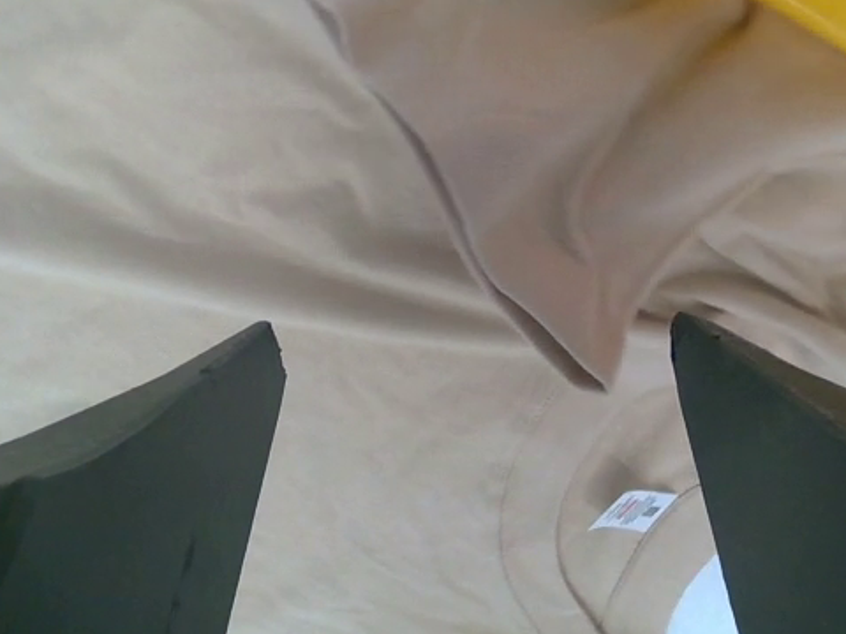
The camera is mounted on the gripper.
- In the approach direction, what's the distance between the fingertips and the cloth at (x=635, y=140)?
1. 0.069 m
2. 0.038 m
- 1
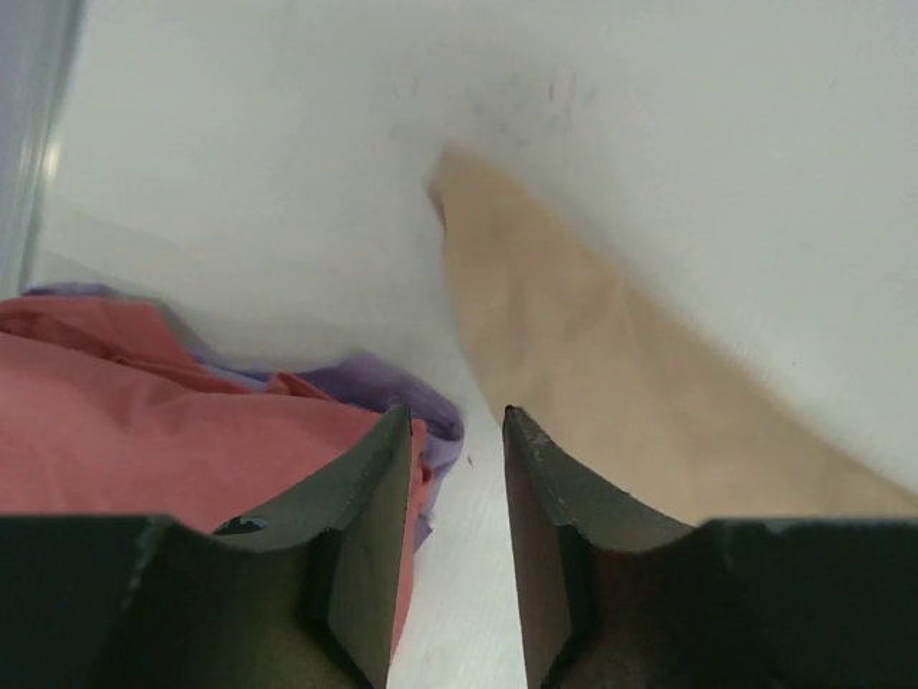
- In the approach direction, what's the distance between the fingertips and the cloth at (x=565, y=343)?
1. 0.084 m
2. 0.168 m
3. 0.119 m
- 3
